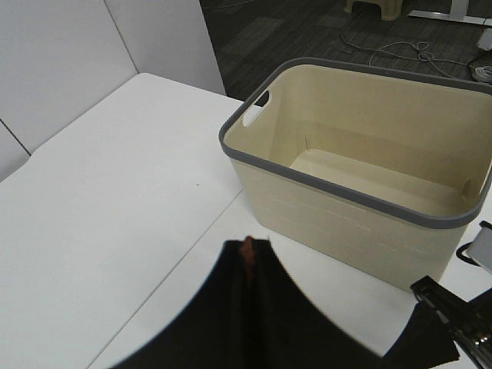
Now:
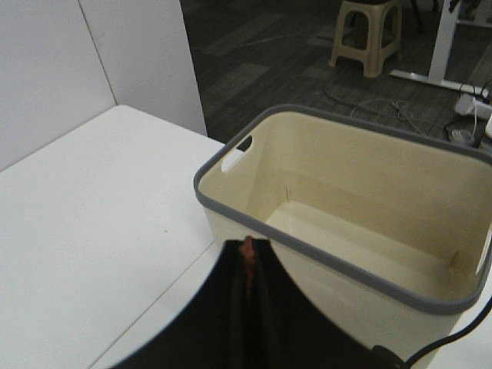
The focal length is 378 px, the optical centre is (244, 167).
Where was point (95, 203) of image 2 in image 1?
[132, 166]
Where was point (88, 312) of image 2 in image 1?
[139, 258]
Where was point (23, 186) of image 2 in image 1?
[65, 156]
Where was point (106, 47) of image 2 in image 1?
[122, 17]
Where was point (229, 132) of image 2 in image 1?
[247, 89]
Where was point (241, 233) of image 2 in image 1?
[266, 177]
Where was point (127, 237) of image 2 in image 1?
[164, 194]
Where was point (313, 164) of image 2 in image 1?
[329, 112]
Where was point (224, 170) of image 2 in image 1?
[245, 124]
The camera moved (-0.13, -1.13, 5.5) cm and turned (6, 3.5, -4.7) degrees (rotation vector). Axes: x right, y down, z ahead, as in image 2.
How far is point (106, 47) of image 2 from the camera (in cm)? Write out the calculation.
In image 1: (122, 17)
Lens distortion: small
Corrected for the turn = (122, 17) rotated by (-6, -3.5, 4.7) degrees = (112, 48)
Disparity in x = 112 - 106 = 6 px, too small to triangulate
Depth: about 107.0 cm
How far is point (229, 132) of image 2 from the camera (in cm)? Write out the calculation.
In image 1: (247, 89)
Lens distortion: small
Corrected for the turn = (247, 89) rotated by (-6, -3.5, 4.7) degrees = (229, 129)
Disparity in y = 129 - 132 = -3 px, too small to triangulate
Depth: about 220.5 cm
